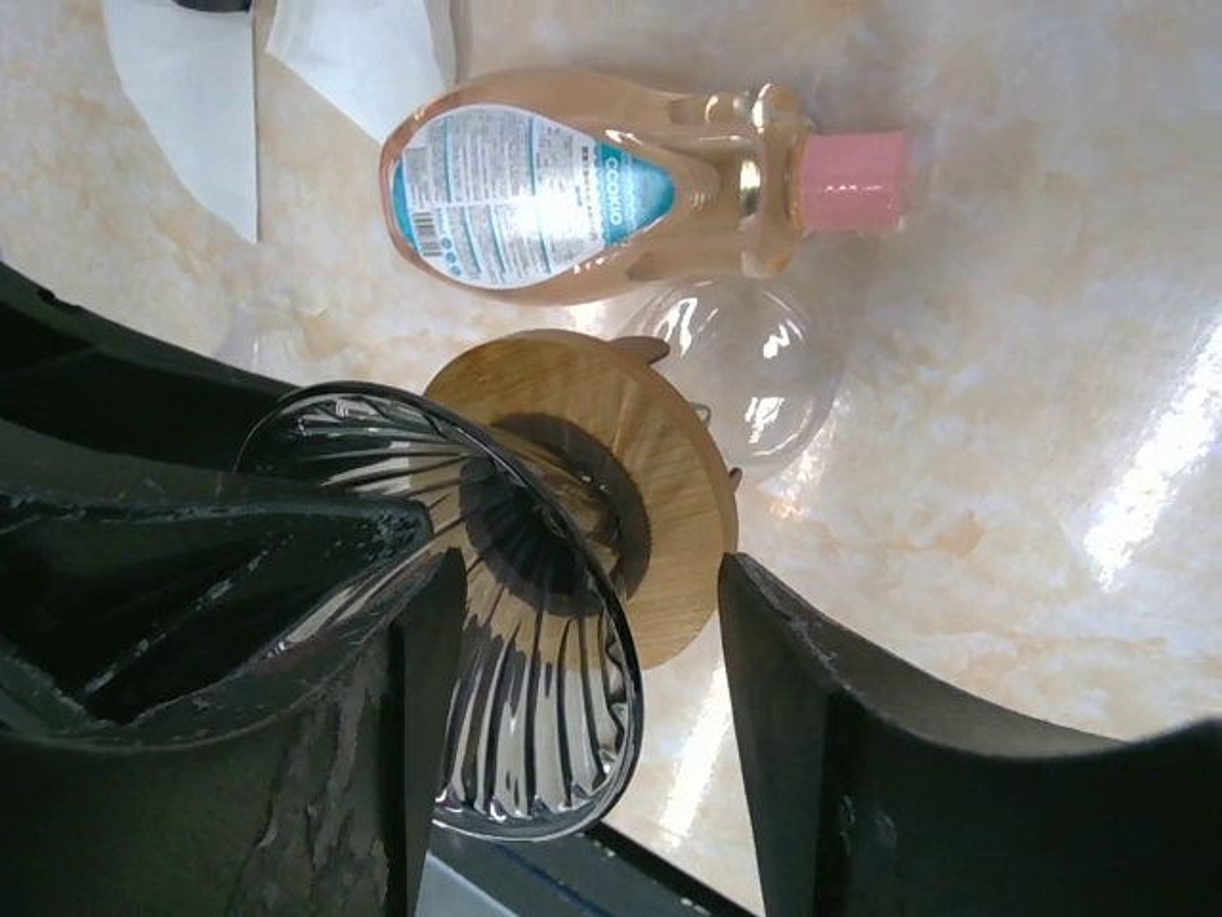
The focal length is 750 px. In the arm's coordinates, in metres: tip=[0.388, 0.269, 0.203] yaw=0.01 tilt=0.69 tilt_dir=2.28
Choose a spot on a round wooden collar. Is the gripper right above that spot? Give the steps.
Round wooden collar: at (569, 377)
Where the gripper would land: (669, 497)
Error right in the image: about -0.028 m
Error up in the image: about 0.026 m
Image right, in the arm's axes = (cos(yaw), sin(yaw)) = (cos(0.01), sin(0.01)) = (1.000, 0.010)
Image up, in the arm's axes = (-sin(yaw), cos(yaw)) = (-0.010, 1.000)
Move = error right * image right + error up * image up = -0.028 * (1.000, 0.010) + 0.026 * (-0.010, 1.000) = (-0.028, 0.026) m
Goal = tip + move = (0.388, 0.269) + (-0.028, 0.026) = (0.360, 0.295) m
Length of the move = sqrt((-0.028)^2 + 0.026^2) = 0.038 m
Lined up (within 0.02 m)? 0.038 >= 0.02, so no
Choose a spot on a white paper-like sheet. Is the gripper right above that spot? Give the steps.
White paper-like sheet: at (375, 58)
Where the gripper would land: (669, 497)
Error right in the image: about -0.209 m
Error up in the image: about 0.124 m
Image right, in the arm's axes = (cos(yaw), sin(yaw)) = (cos(0.01), sin(0.01)) = (1.000, 0.010)
Image up, in the arm's axes = (-sin(yaw), cos(yaw)) = (-0.010, 1.000)
Move = error right * image right + error up * image up = -0.209 * (1.000, 0.010) + 0.124 * (-0.010, 1.000) = (-0.210, 0.122) m
Goal = tip + move = (0.388, 0.269) + (-0.210, 0.122) = (0.178, 0.391) m
Length of the move = sqrt((-0.210)^2 + 0.122^2) = 0.243 m
Lined up (within 0.02 m)? 0.243 >= 0.02, so no
